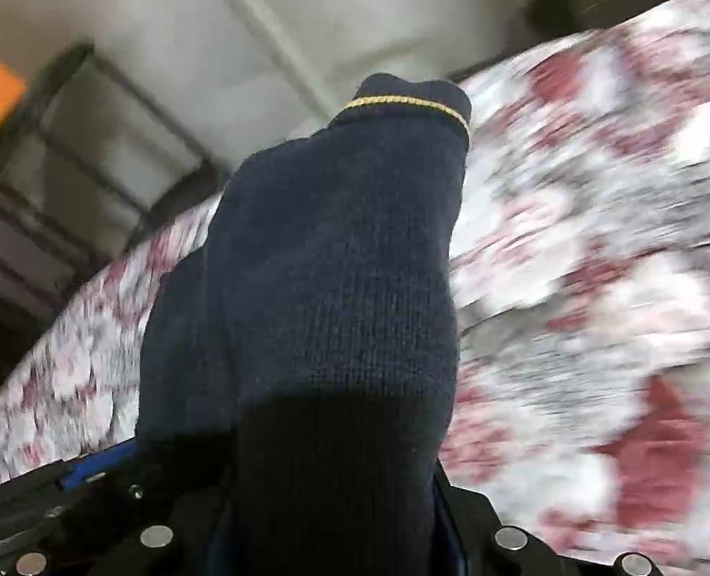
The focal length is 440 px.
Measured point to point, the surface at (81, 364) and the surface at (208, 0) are 67.1 cm apart.
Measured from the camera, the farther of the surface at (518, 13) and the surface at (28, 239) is the surface at (28, 239).
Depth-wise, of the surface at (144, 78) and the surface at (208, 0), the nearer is the surface at (208, 0).
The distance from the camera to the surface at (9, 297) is 103.9 cm.
